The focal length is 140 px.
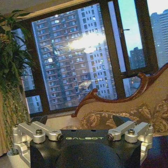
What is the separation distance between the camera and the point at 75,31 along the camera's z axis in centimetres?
230.3

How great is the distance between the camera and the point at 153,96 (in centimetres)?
154.3

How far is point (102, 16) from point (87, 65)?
827mm

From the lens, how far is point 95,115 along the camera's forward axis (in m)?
1.390

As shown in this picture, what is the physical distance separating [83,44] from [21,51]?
1.112m

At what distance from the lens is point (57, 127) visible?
2342mm

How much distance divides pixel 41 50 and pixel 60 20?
59.3 centimetres

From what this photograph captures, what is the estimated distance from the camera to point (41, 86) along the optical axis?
2.401 meters

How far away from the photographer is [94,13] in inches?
89.35

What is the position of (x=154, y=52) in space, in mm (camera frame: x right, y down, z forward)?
(1097, -492, 2250)

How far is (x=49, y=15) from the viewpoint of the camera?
227.0 cm

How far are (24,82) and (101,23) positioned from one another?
1.655 metres

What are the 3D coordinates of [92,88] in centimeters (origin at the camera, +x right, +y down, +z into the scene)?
(13.1, 7.5, 238.3)

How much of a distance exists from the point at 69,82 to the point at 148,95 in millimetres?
1277

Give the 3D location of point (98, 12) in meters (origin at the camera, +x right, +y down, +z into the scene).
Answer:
(0.227, -1.157, 2.266)

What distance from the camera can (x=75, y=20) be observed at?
7.492 ft

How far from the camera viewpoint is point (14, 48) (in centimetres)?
148.7

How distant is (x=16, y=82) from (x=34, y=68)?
34.57 inches
